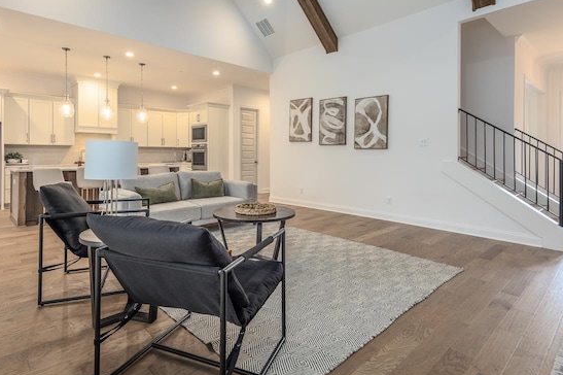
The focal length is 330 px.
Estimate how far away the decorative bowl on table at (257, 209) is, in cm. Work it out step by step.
Edges: (234, 209), (276, 209)
Physical size ≈ 40.9 cm
Size in pixels = 276 - 234 = 42 px
Depth = focal length × physical size / size in pixels = 330 × 40.9 / 42 = 321.4 cm
